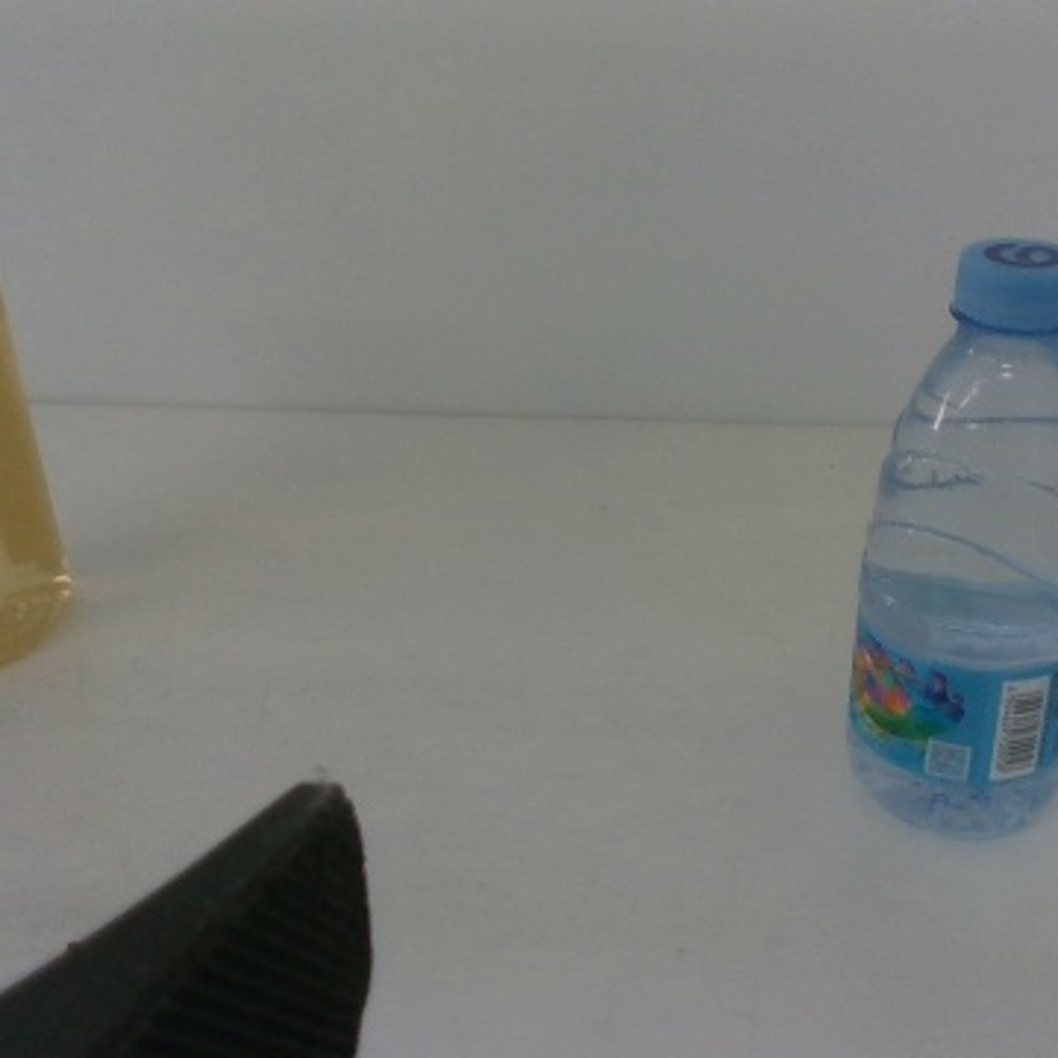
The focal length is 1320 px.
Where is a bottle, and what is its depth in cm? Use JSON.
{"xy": [980, 571], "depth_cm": 33.9}
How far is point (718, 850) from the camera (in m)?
0.372
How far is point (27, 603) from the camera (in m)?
0.451
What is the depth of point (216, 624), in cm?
47.3
